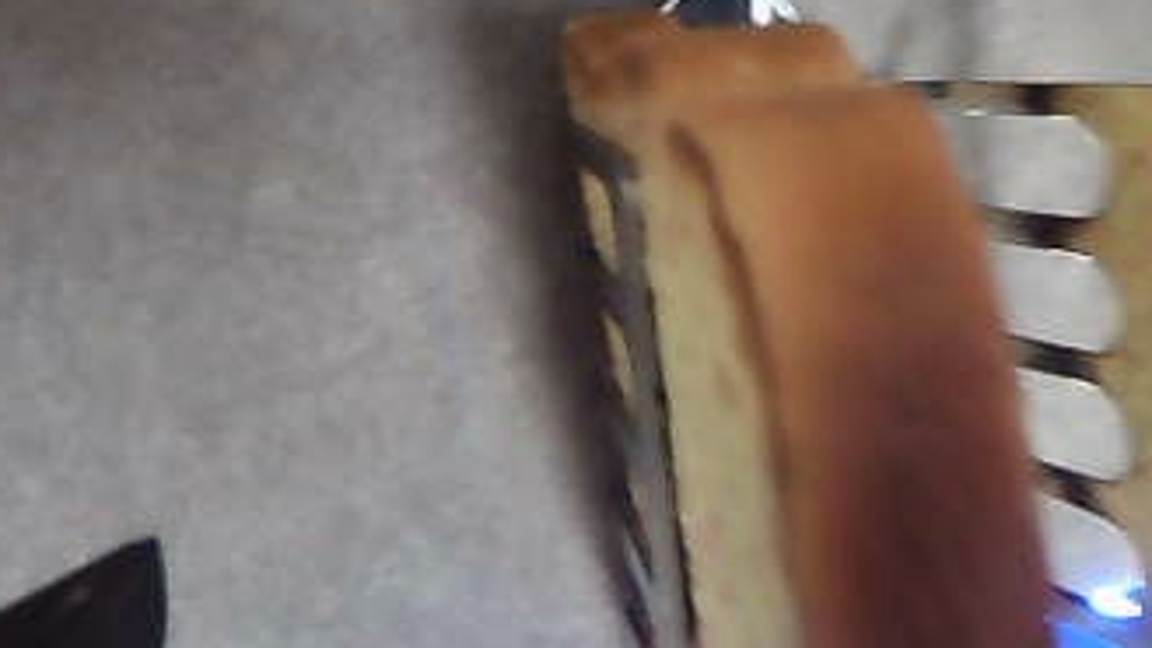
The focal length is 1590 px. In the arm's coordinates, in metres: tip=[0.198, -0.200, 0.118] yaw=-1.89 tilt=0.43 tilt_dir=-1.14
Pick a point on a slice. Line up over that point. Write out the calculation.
Slice: at (856, 579)
Going straight down, the gripper lands at: (704, 582)
Error right in the picture: about -0.001 m
Error up in the picture: about 0.008 m
Picture right, in the arm's axes = (cos(yaw), sin(yaw)) = (cos(-1.89), sin(-1.89)) = (-0.314, -0.949)
Picture up, in the arm's axes = (-sin(yaw), cos(yaw)) = (0.949, -0.314)
Move = error right * picture right + error up * picture up = -0.001 * (-0.314, -0.949) + 0.008 * (0.949, -0.314) = (0.008, -0.002) m
Goal = tip + move = (0.198, -0.200) + (0.008, -0.002) = (0.206, -0.202) m
Length of the move = sqrt(0.008^2 + (-0.002)^2) = 0.008 m
Already lined up (within 0.02 m)? 0.008 < 0.02, so yes
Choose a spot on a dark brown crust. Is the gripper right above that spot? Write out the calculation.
Dark brown crust: at (870, 471)
Going straight down, the gripper lands at: (704, 582)
Error right in the picture: about 0.001 m
Error up in the picture: about 0.015 m
Picture right, in the arm's axes = (cos(yaw), sin(yaw)) = (cos(-1.89), sin(-1.89)) = (-0.314, -0.949)
Picture up, in the arm's axes = (-sin(yaw), cos(yaw)) = (0.949, -0.314)
Move = error right * picture right + error up * picture up = 0.001 * (-0.314, -0.949) + 0.015 * (0.949, -0.314) = (0.014, -0.006) m
Goal = tip + move = (0.198, -0.200) + (0.014, -0.006) = (0.212, -0.206) m
Length of the move = sqrt(0.014^2 + (-0.006)^2) = 0.015 m
Lined up (within 0.02 m)? 0.015 < 0.02, so yes
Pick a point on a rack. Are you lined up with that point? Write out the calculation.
Rack: at (1108, 341)
Going straight down, the gripper lands at: (704, 582)
Error right in the picture: about 0.087 m
Error up in the picture: about 0.008 m
Picture right, in the arm's axes = (cos(yaw), sin(yaw)) = (cos(-1.89), sin(-1.89)) = (-0.314, -0.949)
Picture up, in the arm's axes = (-sin(yaw), cos(yaw)) = (0.949, -0.314)
Move = error right * picture right + error up * picture up = 0.087 * (-0.314, -0.949) + 0.008 * (0.949, -0.314) = (-0.020, -0.085) m
Goal = tip + move = (0.198, -0.200) + (-0.020, -0.085) = (0.178, -0.285) m
Length of the move = sqrt((-0.020)^2 + (-0.085)^2) = 0.087 m
Lined up (within 0.02 m)? 0.087 >= 0.02, so no
